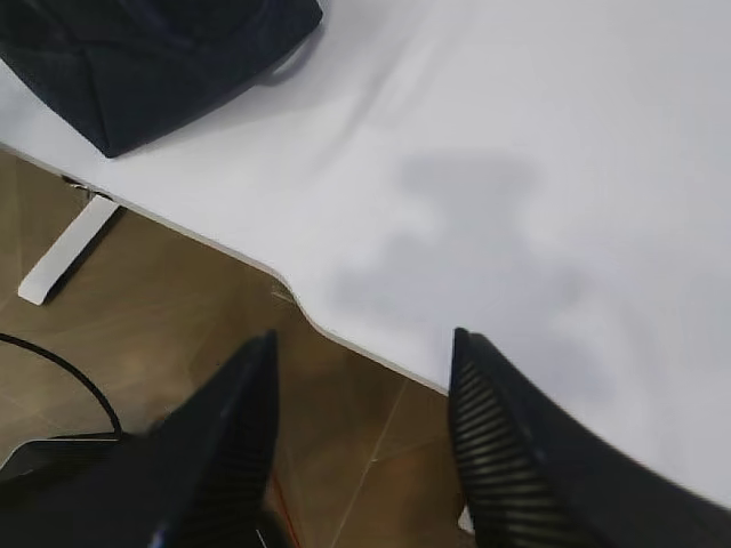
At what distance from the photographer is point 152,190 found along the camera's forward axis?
0.436 meters

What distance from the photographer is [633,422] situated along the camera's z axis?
369 millimetres

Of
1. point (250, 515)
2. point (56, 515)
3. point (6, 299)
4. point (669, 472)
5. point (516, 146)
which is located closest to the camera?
point (56, 515)

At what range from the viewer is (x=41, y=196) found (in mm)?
1330

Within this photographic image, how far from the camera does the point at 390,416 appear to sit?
1151mm

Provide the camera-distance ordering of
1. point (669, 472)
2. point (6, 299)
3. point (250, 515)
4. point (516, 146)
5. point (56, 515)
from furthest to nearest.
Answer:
1. point (6, 299)
2. point (516, 146)
3. point (669, 472)
4. point (250, 515)
5. point (56, 515)

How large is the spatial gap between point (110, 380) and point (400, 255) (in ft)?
3.174

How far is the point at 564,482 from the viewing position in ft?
0.223

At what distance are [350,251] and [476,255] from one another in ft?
0.313

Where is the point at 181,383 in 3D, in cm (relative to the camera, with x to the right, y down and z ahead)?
(-38.8, 27.0, 116.9)

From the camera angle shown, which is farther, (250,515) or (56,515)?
(250,515)

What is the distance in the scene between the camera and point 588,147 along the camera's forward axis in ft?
1.538

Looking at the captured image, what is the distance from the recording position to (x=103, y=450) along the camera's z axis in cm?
100.0

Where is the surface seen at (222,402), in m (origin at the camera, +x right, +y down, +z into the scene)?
(-0.023, 0.024, 0.089)

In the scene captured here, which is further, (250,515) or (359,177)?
(359,177)

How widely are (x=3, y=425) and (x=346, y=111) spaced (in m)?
1.062

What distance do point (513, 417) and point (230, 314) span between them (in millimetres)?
1203

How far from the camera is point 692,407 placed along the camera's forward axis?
0.376 meters

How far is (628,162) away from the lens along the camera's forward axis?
464 mm

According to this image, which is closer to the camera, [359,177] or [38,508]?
[38,508]

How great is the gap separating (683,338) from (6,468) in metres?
1.032

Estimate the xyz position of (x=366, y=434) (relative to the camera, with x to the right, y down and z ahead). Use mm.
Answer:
(-4, 367, 1136)

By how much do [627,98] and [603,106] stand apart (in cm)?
2.5
